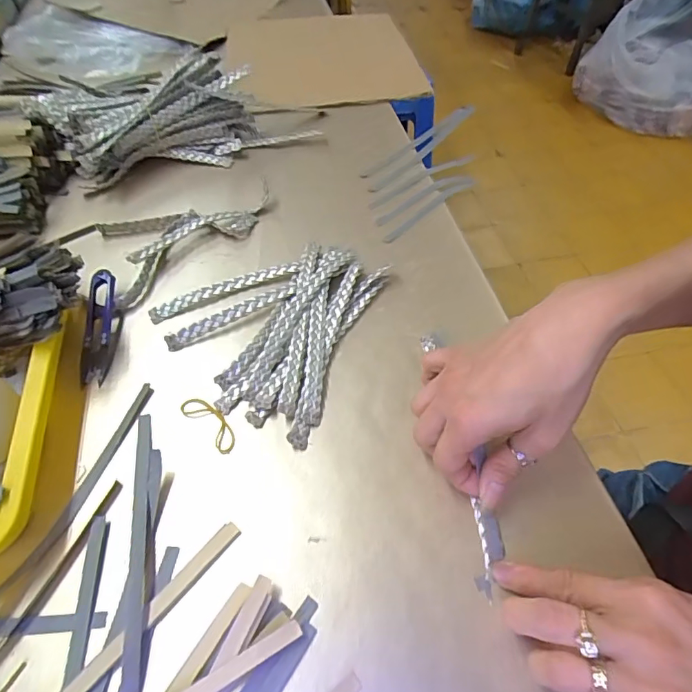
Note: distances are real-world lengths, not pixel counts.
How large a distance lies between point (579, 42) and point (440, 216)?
2348mm

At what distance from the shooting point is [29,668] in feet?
0.809

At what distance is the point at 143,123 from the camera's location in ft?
1.604

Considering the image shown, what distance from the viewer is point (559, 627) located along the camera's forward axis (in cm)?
21.5

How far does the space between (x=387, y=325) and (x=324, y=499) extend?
0.497 feet

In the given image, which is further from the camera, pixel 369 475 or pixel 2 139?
pixel 2 139

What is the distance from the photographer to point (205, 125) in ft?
1.701

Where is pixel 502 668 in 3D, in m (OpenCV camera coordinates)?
(0.082, 0.170, 0.248)

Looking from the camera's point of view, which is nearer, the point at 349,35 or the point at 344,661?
the point at 344,661

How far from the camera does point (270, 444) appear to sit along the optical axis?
1.075 feet

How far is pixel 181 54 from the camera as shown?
27.62 inches

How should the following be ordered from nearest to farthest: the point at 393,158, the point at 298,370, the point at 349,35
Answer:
1. the point at 298,370
2. the point at 393,158
3. the point at 349,35

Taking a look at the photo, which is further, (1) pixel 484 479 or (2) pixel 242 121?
(2) pixel 242 121

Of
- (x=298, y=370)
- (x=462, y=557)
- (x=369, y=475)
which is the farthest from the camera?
(x=298, y=370)

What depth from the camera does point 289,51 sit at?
82.0 cm

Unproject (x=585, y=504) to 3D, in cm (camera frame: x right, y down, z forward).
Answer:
(15.2, 10.0, 29.8)

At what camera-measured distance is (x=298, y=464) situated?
1.040ft

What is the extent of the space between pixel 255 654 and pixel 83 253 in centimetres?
37.1

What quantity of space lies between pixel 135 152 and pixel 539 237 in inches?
57.15

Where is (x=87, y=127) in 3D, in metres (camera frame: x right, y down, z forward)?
(-0.259, -0.219, 0.472)

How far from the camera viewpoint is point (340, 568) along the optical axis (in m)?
0.276

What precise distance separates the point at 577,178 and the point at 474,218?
1.736ft

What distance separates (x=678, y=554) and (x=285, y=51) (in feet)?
2.924
